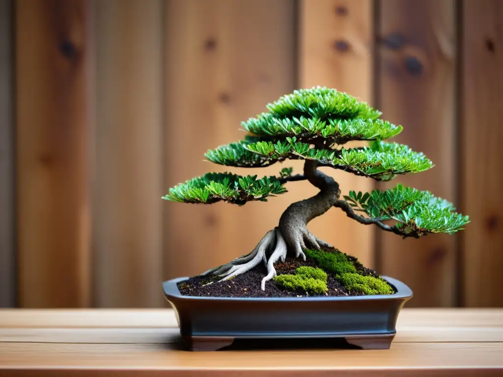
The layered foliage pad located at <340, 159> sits 34 inches from the camera.
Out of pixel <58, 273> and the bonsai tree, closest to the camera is the bonsai tree.
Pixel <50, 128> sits 49 inches from the camera.
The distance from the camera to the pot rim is 36 inches.
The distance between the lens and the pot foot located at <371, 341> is 34 inches.
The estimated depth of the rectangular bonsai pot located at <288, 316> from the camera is 33 inches.
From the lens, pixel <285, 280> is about 34 inches away.
